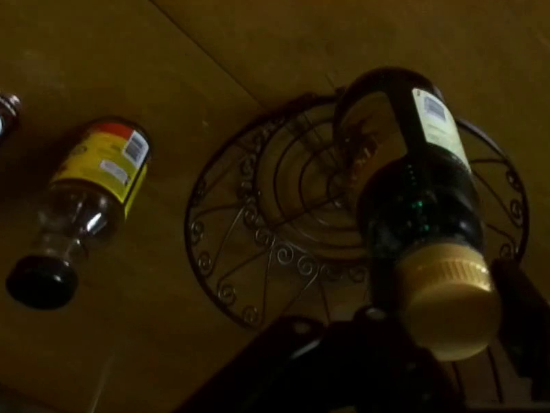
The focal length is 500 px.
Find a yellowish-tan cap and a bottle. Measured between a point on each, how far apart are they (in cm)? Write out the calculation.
Yellowish-tan cap: at (450, 300), depth ≈ 15.1 cm
Bottle: at (96, 181), depth ≈ 39.8 cm
Gap in the image plane ≈ 23.9 cm
Depth gap = 39.8 - 15.1 = 24.7 cm
Distance = √(gap in the image plane² + depth gap²) = √(23.9² + 24.7²) = 34.4 cm
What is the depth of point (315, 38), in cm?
44.1
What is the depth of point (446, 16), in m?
0.434
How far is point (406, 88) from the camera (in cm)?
24.7
